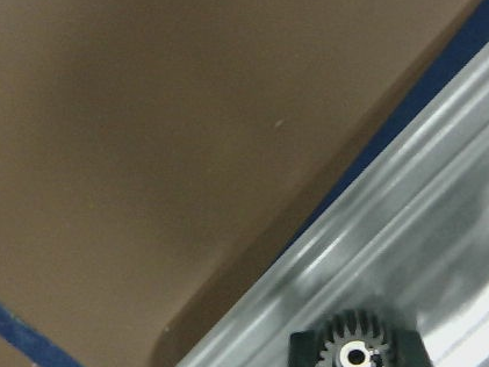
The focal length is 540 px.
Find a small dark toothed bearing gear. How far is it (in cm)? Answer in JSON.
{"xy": [354, 364], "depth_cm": 14.9}
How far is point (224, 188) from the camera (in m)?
0.16
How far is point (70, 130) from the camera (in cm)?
15.9
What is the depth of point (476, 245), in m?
0.15
